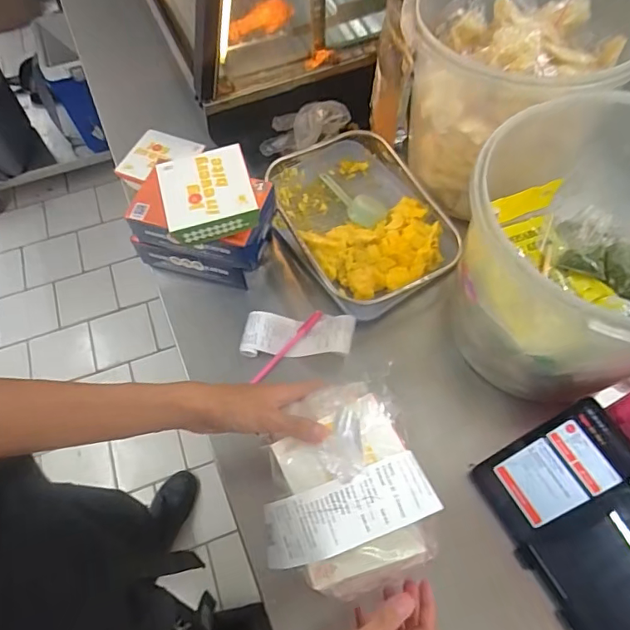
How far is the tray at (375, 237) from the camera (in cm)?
73.7
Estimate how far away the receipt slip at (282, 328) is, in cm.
66.5
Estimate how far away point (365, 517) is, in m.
0.41
